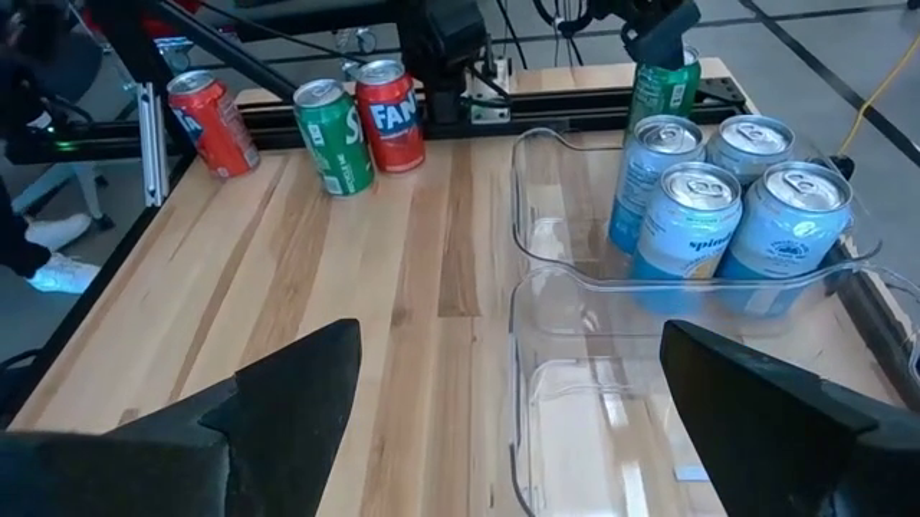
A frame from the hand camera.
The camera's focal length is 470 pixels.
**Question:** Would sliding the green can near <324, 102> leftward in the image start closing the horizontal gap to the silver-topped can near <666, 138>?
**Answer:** No.

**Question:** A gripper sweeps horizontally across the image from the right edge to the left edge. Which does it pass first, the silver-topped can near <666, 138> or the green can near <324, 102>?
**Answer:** The silver-topped can.

